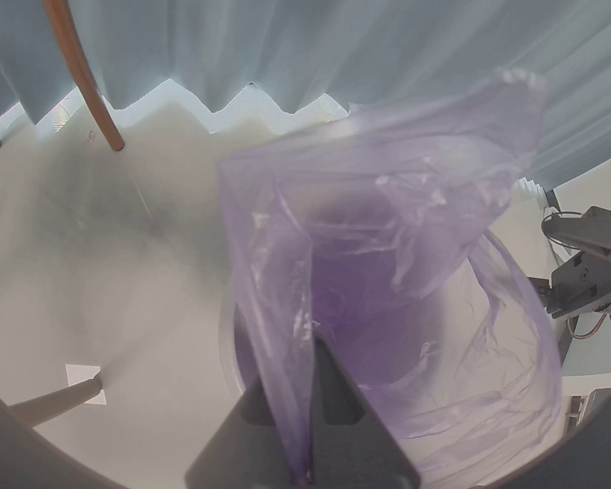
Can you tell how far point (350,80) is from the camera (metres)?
0.437
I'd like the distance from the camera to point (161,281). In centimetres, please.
33.4
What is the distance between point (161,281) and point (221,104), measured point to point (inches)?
13.8
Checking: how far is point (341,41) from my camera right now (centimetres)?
30.8
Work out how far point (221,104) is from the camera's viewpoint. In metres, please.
0.384
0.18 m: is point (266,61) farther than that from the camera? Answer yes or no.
Yes
